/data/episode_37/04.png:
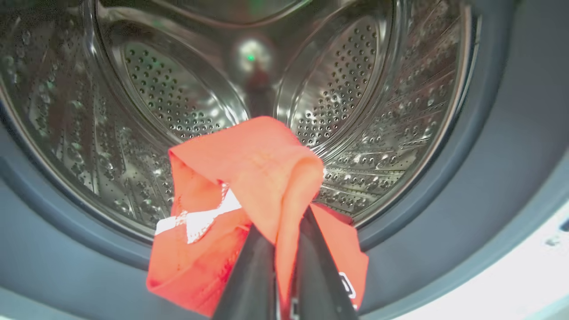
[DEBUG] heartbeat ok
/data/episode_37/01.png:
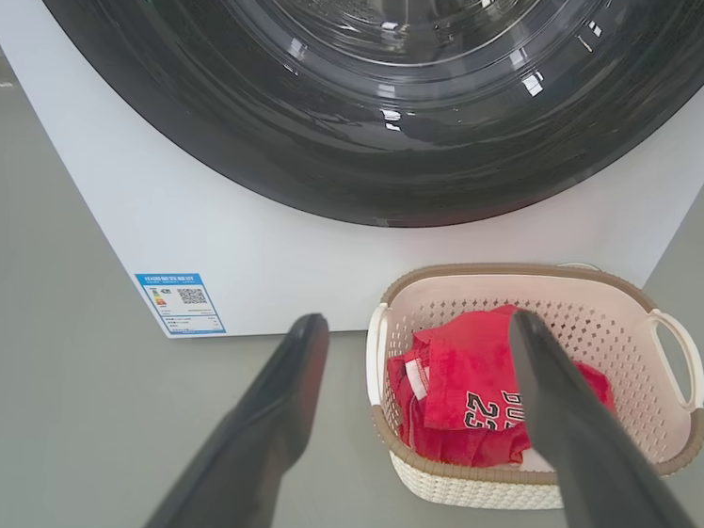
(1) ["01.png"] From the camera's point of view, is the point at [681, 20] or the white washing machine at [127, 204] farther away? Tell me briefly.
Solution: the white washing machine at [127, 204]
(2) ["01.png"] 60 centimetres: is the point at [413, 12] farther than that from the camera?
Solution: no
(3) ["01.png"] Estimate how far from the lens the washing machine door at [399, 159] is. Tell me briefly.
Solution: Estimated at 39.5 centimetres.
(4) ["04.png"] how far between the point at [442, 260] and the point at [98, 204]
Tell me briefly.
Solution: Approximately 29.1 centimetres.
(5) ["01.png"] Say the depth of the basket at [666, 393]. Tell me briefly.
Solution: 40.7 centimetres from the camera.
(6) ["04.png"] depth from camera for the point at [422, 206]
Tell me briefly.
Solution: Roughly 14.3 centimetres from the viewpoint.
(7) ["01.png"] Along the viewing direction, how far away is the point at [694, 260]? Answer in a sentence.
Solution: It's about 70.0 centimetres away.
